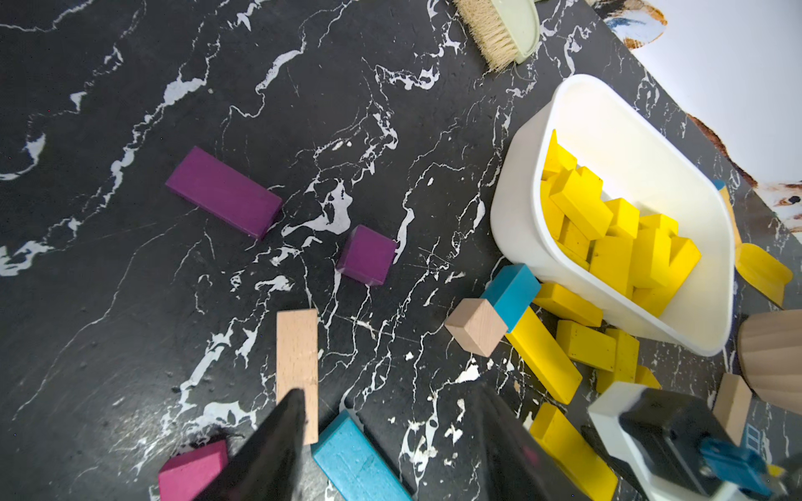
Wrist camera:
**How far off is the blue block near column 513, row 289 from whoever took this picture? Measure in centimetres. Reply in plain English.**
The range from the camera to the blue block near column 513, row 289 is 22.3 cm.

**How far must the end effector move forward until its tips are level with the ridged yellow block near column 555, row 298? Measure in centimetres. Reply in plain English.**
Measured along the approach axis, the fingertips are short of the ridged yellow block near column 555, row 298 by 12.7 cm.

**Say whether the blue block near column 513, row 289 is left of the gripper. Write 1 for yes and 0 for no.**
0

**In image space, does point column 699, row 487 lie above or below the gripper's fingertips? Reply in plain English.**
In the image, point column 699, row 487 is below the gripper's fingertips.

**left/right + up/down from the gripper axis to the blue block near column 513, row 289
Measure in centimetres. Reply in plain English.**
To line the gripper up with the blue block near column 513, row 289 in its own frame, it should move 9.7 cm right and 4.3 cm down.

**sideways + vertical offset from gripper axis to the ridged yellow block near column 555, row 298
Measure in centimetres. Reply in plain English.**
The alignment correction needed for the ridged yellow block near column 555, row 298 in the tool frame is 13.6 cm right and 5.5 cm down.

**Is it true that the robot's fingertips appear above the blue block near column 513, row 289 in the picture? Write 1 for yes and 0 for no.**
0.

